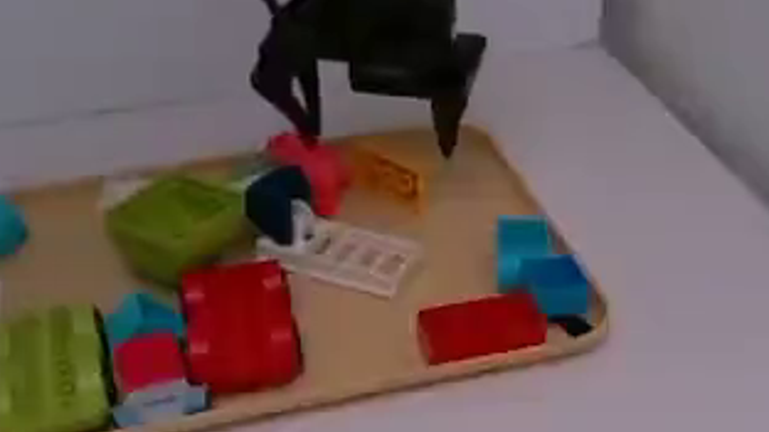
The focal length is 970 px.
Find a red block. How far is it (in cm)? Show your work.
Pixel: (486, 327)
Endpoints: (419, 340), (543, 317)
Apparent size = √((543 - 419)² + (340 - 317)²) = 126 px
Physical size ≈ 6.9 cm
Distance = focal length × physical size / apparent size = 970 × 6.9 / 126 = 53.1 cm
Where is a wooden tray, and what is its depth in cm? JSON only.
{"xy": [361, 339], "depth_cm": 54.3}
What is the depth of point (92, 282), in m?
0.587
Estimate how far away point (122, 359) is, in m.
0.496
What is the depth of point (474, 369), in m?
0.517
